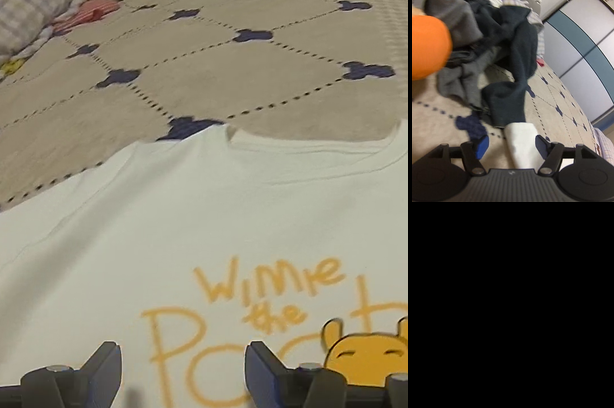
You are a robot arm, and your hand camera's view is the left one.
Q1. distance from camera to the white T-shirt near <302, 227> (cm)?
A1. 24 cm

Q2. Which is the more distant of the surface at <121, 50> and the bedspread near <246, 51>?
A2. the surface at <121, 50>

Q3. What's the range from the camera to the surface at <53, 180> (cm)?
A3. 35 cm

Q4. What distance separates the surface at <228, 83> from the camera (cm)?
A4. 45 cm

Q5. Could you estimate how far the surface at <281, 139> is from the camera (cm)?
A5. 34 cm

Q6. the depth at the surface at <270, 310> (cm)?
A6. 20 cm

Q7. How far does the surface at <165, 295> lie from the point of view of this shot (cm)?
A7. 22 cm

Q8. I'd like the distance from the camera to the surface at <183, 218>. (in cm)
A8. 26 cm

